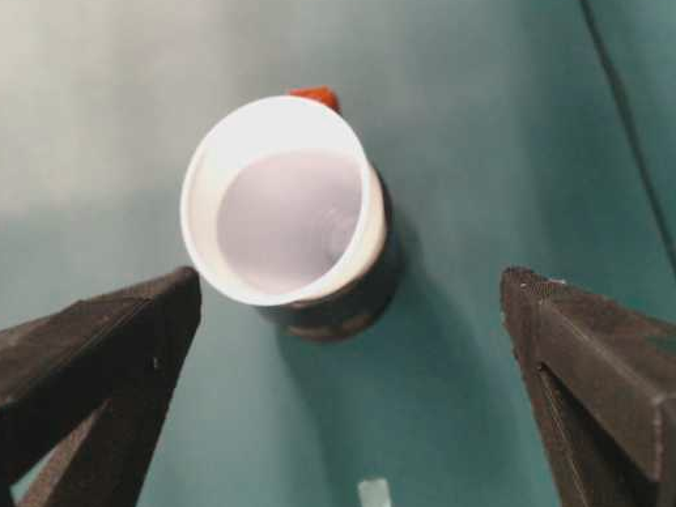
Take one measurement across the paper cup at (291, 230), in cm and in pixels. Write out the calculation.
Physical size ≈ 10.9 cm
Edge pixels: (230, 114), (347, 336)
Size in the image = √((347 − 230)² + (336 − 114)²) = 251 px
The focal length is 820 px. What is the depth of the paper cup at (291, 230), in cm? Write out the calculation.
Depth = focal length × physical size ÷ size in the image = 820 × 10.9 ÷ 251 = 35.6 cm
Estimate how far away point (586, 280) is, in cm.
36.8
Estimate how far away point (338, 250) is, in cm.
37.6
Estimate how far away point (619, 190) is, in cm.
38.2
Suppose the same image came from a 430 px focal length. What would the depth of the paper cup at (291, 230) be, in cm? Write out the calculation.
Depth = focal length × physical size ÷ size in the image = 430 × 10.9 ÷ 251 = 18.7 cm
